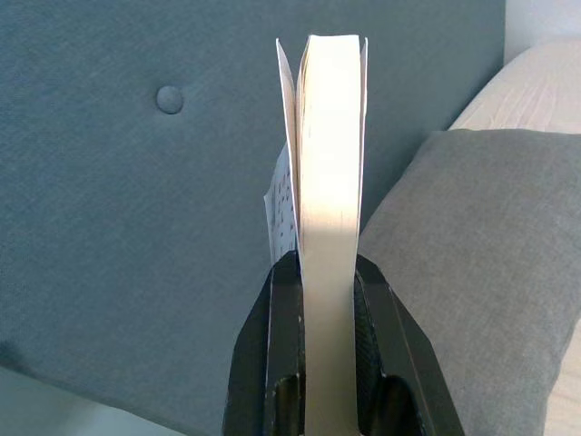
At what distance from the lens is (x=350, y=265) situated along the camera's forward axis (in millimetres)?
83

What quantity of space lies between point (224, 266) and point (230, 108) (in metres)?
0.163

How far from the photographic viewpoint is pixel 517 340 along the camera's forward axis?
0.306 m

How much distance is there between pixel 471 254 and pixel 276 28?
0.936 feet

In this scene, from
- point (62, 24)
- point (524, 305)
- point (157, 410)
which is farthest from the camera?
point (157, 410)

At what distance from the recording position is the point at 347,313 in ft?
0.267

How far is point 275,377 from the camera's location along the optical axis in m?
0.063

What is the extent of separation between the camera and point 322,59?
0.094 m

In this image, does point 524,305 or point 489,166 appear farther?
point 489,166

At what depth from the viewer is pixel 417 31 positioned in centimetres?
53.9

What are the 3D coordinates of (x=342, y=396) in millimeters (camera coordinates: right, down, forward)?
(11, 38, 80)

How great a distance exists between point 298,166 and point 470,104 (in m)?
0.707

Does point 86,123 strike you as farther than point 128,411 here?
No

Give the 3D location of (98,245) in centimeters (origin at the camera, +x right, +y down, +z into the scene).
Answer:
(-15.5, 2.4, 30.3)

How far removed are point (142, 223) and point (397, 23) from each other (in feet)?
1.362

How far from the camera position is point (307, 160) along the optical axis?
3.47 inches

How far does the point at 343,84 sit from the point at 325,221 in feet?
0.116

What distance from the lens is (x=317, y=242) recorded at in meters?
0.083

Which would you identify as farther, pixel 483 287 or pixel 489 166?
pixel 489 166

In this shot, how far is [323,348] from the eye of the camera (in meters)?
0.080

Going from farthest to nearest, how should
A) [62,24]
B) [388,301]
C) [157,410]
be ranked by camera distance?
[157,410]
[62,24]
[388,301]

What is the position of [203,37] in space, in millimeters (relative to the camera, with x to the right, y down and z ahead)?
(-73, -150, 316)
